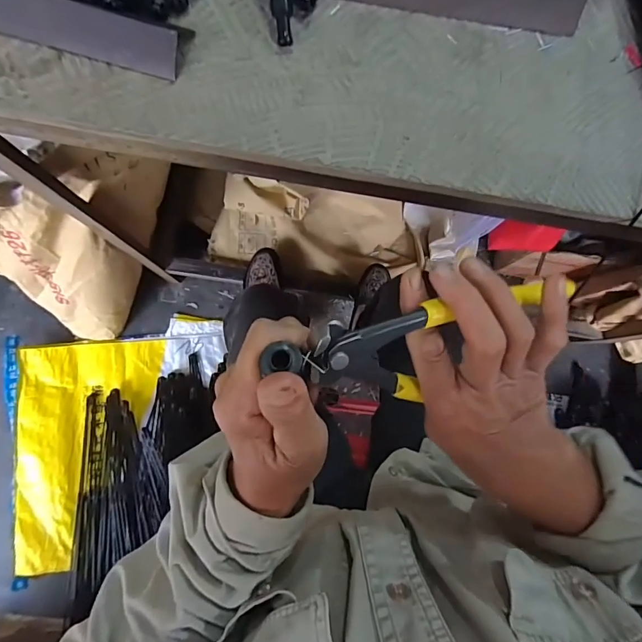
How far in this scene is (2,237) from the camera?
726 millimetres

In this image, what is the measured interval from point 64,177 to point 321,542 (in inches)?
23.65

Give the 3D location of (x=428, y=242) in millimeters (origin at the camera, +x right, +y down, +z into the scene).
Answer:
(289, -215, 1077)

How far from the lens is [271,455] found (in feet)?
0.680

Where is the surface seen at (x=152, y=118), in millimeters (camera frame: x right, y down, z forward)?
(-131, -162, 327)

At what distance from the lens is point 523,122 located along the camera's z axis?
0.345m

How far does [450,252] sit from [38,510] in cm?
116.9

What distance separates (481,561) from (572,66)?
0.420 meters

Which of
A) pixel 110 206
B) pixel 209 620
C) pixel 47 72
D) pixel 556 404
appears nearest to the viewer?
pixel 209 620

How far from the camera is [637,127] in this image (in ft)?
1.163

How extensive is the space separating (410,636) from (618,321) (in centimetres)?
100.1

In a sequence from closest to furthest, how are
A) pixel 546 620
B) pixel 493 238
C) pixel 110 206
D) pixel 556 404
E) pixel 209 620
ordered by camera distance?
pixel 546 620 → pixel 209 620 → pixel 110 206 → pixel 493 238 → pixel 556 404

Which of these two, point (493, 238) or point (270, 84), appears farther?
point (493, 238)

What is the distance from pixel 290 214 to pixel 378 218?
22.4cm

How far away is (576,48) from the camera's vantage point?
36.2cm

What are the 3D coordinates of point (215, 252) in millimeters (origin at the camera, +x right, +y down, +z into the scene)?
(-257, -177, 1049)

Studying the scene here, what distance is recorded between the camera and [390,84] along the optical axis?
0.345 metres

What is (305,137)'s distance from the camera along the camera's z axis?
0.333m

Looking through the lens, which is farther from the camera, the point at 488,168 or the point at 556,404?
the point at 556,404

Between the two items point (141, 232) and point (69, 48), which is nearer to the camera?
point (69, 48)

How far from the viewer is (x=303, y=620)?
216 mm

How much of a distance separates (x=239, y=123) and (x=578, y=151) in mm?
296

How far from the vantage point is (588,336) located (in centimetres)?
104.3
